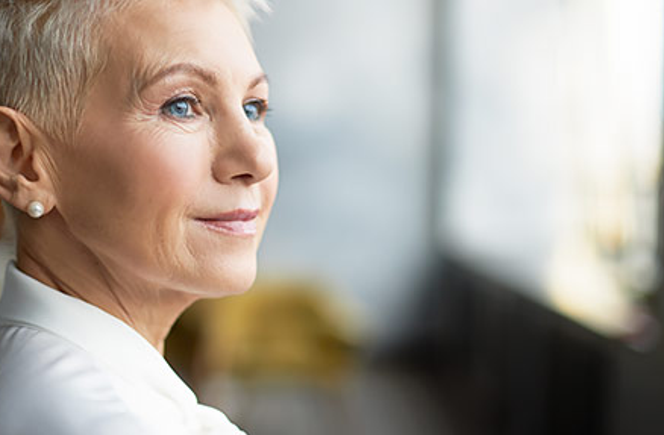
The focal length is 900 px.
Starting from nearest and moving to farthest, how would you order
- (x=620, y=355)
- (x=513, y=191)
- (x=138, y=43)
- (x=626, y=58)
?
(x=138, y=43), (x=620, y=355), (x=626, y=58), (x=513, y=191)

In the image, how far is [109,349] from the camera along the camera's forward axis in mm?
660

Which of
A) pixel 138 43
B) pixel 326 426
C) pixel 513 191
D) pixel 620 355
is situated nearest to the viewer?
pixel 138 43

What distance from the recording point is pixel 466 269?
637 cm

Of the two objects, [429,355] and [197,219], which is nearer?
[197,219]

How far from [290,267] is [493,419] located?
7.92 ft

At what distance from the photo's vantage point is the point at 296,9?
717 cm

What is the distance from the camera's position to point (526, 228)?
6.04 metres

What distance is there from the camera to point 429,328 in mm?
7265

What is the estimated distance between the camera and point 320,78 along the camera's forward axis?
7.19m

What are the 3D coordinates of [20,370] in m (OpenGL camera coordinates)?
(-0.22, -0.11, -0.61)

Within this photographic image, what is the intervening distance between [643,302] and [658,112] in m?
0.78

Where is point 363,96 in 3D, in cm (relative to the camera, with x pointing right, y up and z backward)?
(25, 98, -724)

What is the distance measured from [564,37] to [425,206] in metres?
2.17

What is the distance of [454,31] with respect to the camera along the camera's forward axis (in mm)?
6756

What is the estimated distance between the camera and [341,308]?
18.6 ft

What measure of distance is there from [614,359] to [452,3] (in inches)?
163

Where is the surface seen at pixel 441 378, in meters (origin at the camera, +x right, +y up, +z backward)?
(0.80, -1.17, -6.56)

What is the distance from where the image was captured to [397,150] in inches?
286

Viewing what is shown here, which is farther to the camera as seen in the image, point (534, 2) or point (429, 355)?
point (429, 355)

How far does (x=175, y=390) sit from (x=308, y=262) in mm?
6564

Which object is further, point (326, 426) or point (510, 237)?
point (510, 237)

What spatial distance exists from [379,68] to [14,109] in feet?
21.8
